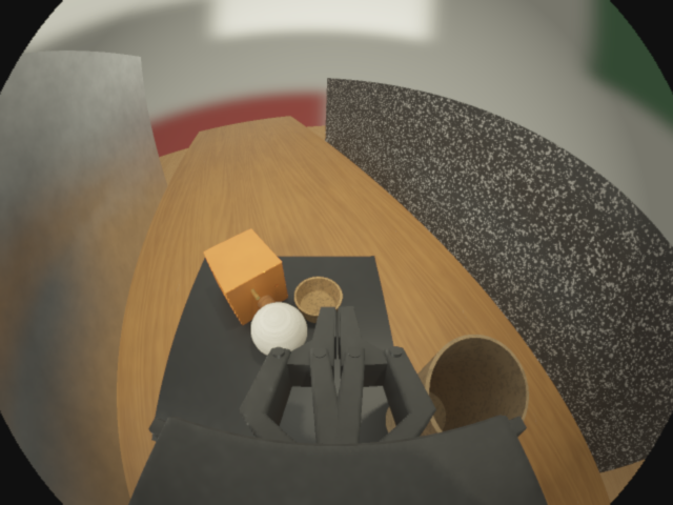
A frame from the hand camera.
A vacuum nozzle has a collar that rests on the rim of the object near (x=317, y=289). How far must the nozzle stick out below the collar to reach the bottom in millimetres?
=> 21
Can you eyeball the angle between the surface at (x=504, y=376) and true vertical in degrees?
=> 2
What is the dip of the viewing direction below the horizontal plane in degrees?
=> 44
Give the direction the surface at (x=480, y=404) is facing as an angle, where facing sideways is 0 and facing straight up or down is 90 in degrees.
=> 3
